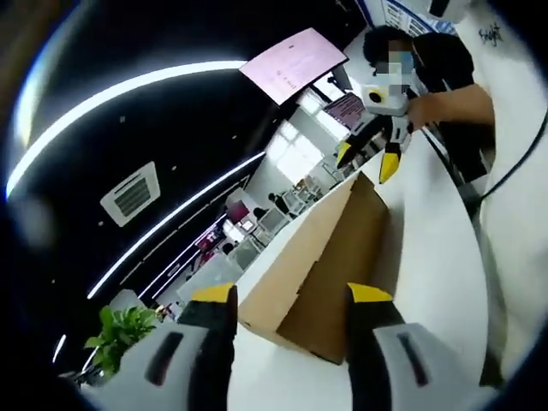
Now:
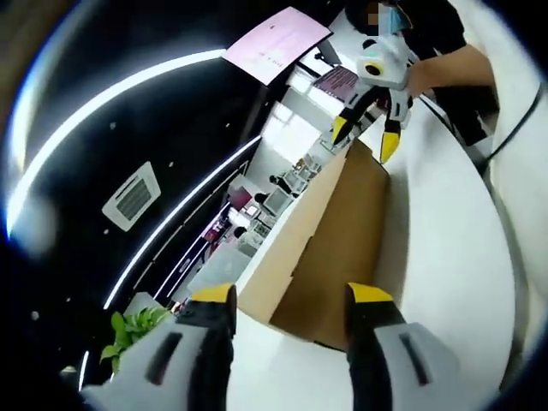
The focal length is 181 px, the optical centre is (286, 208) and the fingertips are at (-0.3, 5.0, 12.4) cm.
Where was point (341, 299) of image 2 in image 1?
[340, 306]
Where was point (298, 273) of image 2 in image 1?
[302, 292]
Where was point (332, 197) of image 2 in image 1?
[337, 227]
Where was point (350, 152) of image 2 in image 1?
[354, 187]
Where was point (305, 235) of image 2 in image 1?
[309, 259]
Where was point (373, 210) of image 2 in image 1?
[370, 242]
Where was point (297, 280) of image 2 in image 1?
[302, 296]
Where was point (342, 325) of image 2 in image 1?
[341, 328]
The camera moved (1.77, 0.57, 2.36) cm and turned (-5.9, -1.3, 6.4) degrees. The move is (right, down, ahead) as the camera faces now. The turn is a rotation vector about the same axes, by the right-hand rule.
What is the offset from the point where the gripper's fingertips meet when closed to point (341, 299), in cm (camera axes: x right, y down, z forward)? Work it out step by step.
Same point in image 1: (340, 306)
Lens distortion: too large to triangulate
Depth ≈ 14.5 cm
Right of the camera ≈ 4.9 cm
Down from the camera ≈ 8.3 cm
From the fingertips = (right, down, depth) - fingertips = (4.9, 8.3, 14.5) - (-0.3, 5.0, 12.4) = (5.2, 3.3, 2.1) cm
Between the fingers? no
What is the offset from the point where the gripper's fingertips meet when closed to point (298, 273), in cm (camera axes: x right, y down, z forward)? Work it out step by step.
Same point in image 1: (302, 292)
Lens distortion: too large to triangulate
Depth ≈ 13.5 cm
Right of the camera ≈ 0.9 cm
Down from the camera ≈ 5.1 cm
From the fingertips = (right, down, depth) - fingertips = (0.9, 5.1, 13.5) - (-0.3, 5.0, 12.4) = (1.2, 0.1, 1.1) cm
Between the fingers? maybe
